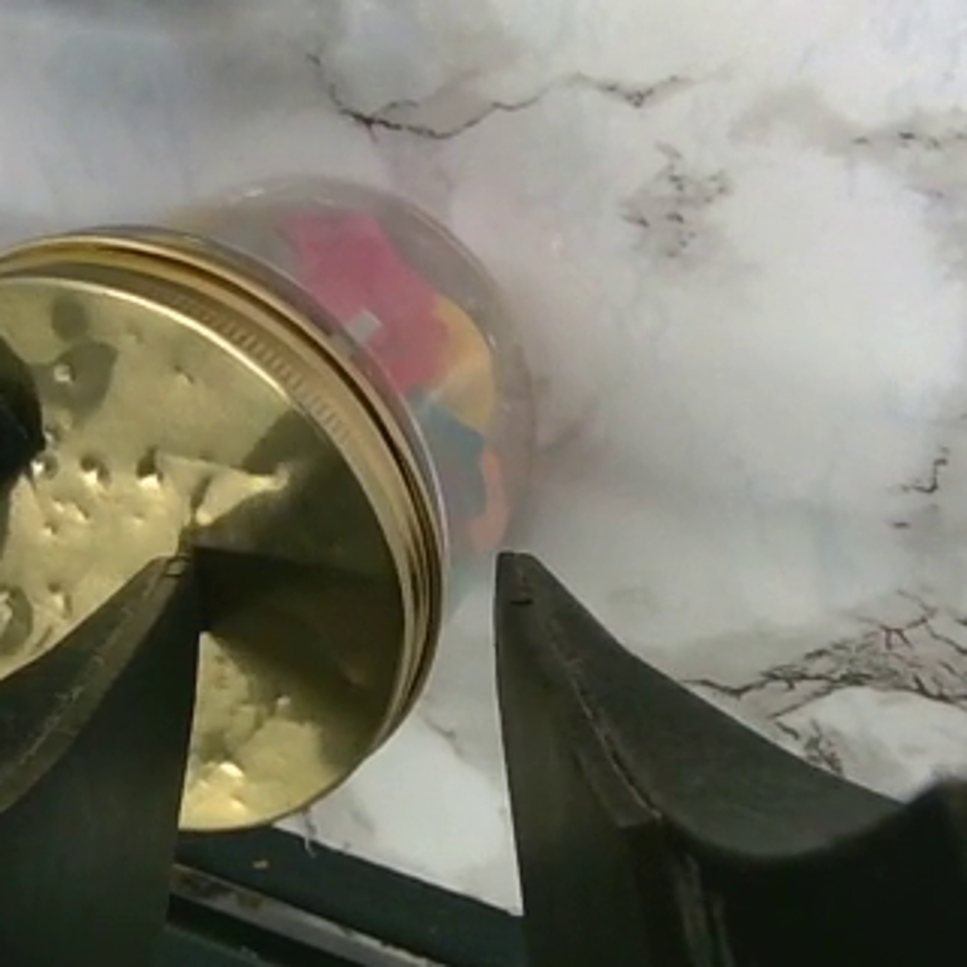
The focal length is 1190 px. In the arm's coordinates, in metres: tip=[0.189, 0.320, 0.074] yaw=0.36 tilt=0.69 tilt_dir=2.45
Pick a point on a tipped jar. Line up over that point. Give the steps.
Tipped jar: at (463, 412)
Spot straight below the gripper: (346, 589)
Offset right in the image ≈ 0.005 m
Offset up in the image ≈ 0.016 m
Image right, in the arm's axes = (cos(yaw), sin(yaw)) = (cos(0.36), sin(0.36)) = (0.936, 0.352)
Image up, in the arm's axes = (-sin(yaw), cos(yaw)) = (-0.352, 0.936)
Move = offset right * image right + offset up * image up = 0.005 * (0.936, 0.352) + 0.016 * (-0.352, 0.936) = (-0.001, 0.017) m
New position = tip + move = (0.189, 0.320) + (-0.001, 0.017) = (0.188, 0.337) m
Length of the move = sqrt((-0.001)^2 + 0.017^2) = 0.017 m
Lined up to begin with (within 0.02 m)? 0.017 < 0.02, so yes
